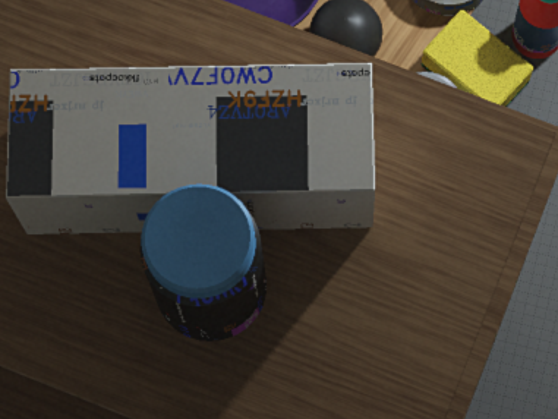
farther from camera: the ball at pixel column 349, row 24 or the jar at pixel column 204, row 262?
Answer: The ball lies farther out.
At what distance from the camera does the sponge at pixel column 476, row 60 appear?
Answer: Roughly 164 cm from the viewpoint.
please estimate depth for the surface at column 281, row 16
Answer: 169 cm from the camera.
